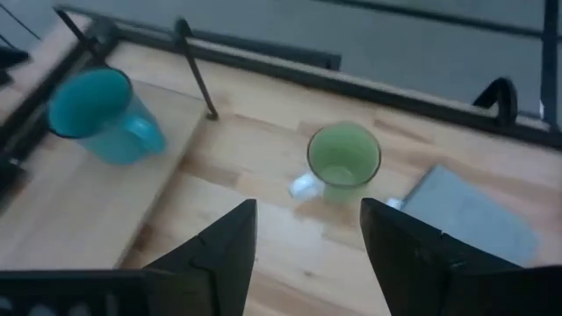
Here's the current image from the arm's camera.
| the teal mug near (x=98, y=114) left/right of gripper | left |
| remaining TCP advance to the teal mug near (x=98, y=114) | 31.2cm |
